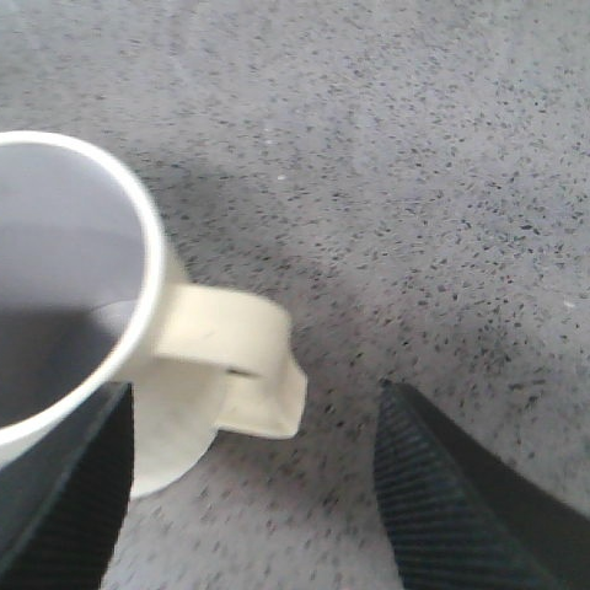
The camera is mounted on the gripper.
Q1. What distance is the cup at 27,283 from the robot's fingertips?
A1. About 119 mm straight-line.

